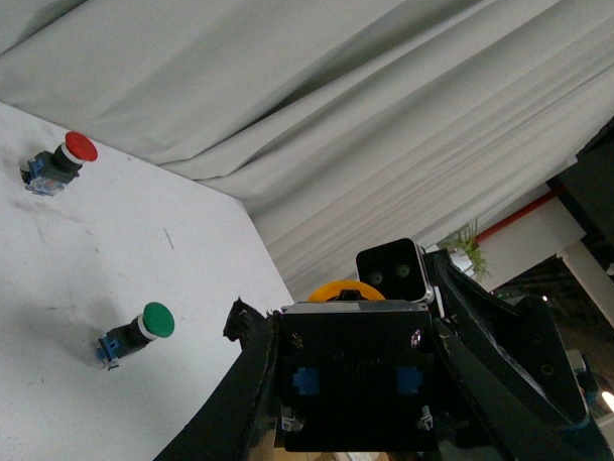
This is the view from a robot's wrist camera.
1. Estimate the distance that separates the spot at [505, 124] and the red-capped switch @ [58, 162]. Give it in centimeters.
It comes to 127.6 cm.
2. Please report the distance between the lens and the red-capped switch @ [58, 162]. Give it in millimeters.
434 mm.
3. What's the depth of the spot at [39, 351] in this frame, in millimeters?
Estimated at 349 mm.
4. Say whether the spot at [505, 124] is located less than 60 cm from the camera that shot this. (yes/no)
no
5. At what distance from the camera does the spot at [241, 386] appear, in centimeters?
Close to 7.2 cm.
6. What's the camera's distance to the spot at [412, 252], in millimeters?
It's 199 mm away.
